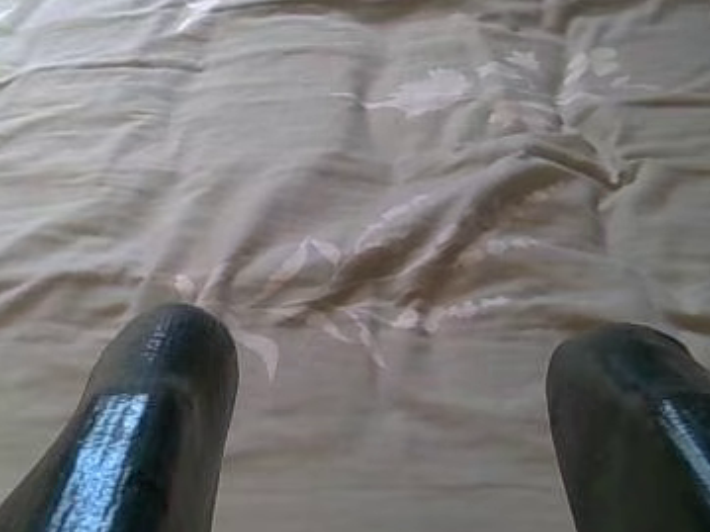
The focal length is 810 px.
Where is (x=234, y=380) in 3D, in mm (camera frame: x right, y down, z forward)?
(-15, 14, 96)

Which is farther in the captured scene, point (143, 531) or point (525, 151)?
point (525, 151)

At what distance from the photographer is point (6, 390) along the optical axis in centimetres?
41.0

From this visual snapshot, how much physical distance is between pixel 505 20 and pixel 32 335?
1.451 ft

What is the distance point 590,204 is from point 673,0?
25.7 cm

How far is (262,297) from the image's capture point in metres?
0.45

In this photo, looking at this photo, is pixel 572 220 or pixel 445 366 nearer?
pixel 445 366

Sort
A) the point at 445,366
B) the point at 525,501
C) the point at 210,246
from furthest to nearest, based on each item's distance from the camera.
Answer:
the point at 210,246
the point at 445,366
the point at 525,501

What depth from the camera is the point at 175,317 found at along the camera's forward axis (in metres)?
0.09

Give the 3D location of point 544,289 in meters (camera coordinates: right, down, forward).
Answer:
(0.107, 0.014, 0.448)

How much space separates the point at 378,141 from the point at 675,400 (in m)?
0.49

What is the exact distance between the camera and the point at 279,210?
502 mm

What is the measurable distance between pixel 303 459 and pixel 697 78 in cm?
41.6

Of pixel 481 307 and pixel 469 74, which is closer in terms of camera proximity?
pixel 481 307

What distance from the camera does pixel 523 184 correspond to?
50.7 cm

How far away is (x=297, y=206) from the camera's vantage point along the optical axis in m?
0.51

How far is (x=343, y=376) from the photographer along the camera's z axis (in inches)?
16.17

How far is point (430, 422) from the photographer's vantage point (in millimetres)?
388

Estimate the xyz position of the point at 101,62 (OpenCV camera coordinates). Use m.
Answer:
(-0.202, -0.162, 0.638)

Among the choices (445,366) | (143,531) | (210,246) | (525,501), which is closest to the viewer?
(143,531)

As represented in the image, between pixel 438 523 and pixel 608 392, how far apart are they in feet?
0.92

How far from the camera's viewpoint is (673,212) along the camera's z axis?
0.49m

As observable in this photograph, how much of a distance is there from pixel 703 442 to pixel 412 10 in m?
0.64
